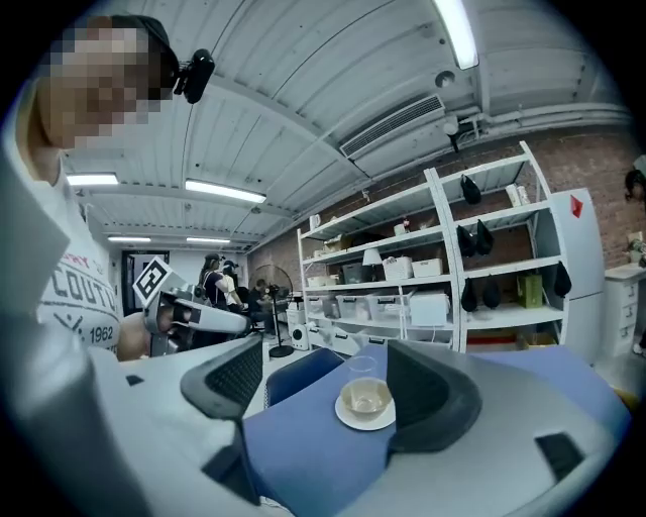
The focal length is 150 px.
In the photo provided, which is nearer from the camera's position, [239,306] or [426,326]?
[426,326]

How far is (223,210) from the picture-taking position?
2856 millimetres

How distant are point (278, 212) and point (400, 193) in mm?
2542

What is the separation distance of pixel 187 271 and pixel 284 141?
504.5cm

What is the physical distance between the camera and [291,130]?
4.615 ft

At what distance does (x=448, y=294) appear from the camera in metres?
1.419

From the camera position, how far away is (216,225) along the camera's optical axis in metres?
3.457

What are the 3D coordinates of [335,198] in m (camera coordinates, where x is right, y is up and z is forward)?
(0.215, 1.149, 2.529)

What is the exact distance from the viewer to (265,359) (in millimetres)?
1844

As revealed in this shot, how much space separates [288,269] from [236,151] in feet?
8.780

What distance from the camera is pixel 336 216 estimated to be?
2.636 metres

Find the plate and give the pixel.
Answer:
(364, 423)

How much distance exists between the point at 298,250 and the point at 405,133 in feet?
9.353

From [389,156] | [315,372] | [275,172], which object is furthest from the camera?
[275,172]

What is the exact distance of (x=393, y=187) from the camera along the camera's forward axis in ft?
6.357

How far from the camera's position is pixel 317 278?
2.163m

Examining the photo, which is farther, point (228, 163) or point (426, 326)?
point (228, 163)

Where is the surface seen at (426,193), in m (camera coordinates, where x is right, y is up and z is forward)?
(1.011, 0.694, 1.245)
